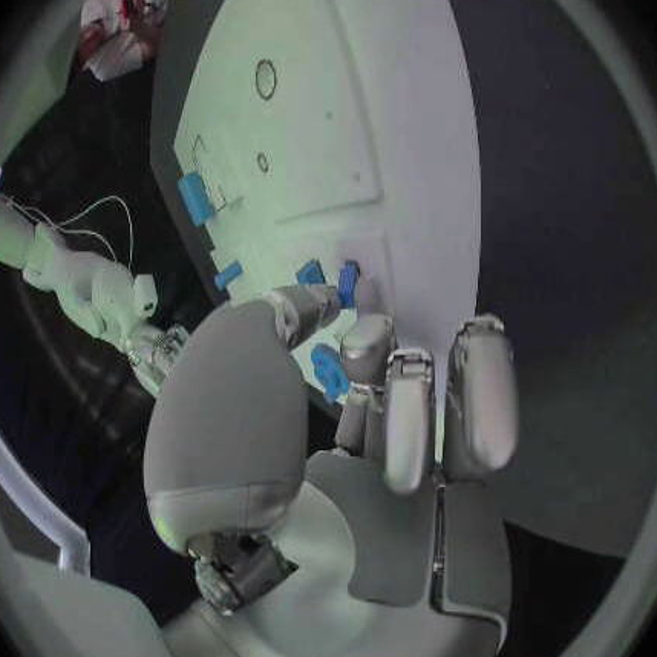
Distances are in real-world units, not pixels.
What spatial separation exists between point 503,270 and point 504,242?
1.2cm

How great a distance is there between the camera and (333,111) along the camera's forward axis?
0.087 metres

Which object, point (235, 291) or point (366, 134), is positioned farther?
point (235, 291)

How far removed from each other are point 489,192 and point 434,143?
31mm

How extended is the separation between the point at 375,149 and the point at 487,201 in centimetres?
5.9

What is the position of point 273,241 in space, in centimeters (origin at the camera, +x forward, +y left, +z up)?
(19.1, 5.4, 6.9)

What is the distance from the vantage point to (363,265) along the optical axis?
0.435ft

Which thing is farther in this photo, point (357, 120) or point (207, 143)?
point (207, 143)

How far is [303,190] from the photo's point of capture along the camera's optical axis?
0.129 m

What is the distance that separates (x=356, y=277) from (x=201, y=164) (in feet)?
0.677

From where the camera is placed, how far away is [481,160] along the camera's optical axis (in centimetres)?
6.5

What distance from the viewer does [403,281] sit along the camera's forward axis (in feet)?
0.405

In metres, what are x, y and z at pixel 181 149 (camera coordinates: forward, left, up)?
(0.222, 0.222, 0.219)

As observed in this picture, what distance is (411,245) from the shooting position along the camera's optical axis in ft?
0.356

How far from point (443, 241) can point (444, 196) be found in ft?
0.062

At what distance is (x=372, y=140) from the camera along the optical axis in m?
0.089

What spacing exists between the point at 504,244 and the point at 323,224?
0.371 ft

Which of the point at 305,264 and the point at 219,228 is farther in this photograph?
the point at 219,228

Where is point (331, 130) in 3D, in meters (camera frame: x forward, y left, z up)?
(0.094, -0.002, 0.087)

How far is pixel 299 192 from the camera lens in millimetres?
132

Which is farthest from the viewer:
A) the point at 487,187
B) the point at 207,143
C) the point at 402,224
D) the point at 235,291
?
the point at 235,291

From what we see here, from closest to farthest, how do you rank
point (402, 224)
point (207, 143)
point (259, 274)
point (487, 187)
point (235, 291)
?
point (487, 187)
point (402, 224)
point (207, 143)
point (259, 274)
point (235, 291)

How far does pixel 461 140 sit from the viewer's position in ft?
0.213
